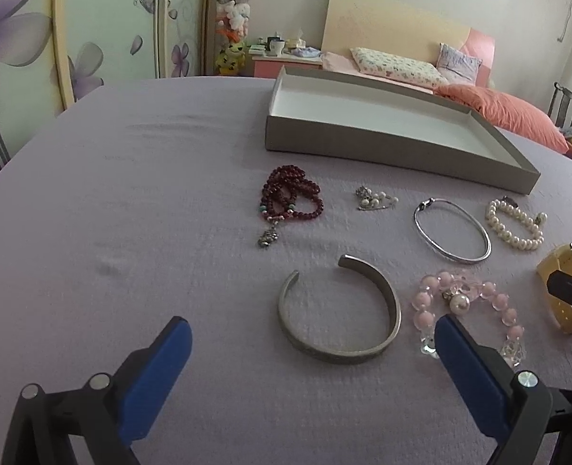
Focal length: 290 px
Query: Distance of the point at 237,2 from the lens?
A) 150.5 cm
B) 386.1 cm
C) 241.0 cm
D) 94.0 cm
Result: A)
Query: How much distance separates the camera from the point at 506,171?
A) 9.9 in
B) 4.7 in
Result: A)
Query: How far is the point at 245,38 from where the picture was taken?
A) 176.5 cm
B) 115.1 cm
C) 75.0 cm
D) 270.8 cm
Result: A)
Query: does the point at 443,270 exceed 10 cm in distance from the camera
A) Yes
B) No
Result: A)
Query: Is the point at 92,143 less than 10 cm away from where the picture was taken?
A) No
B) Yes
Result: A)
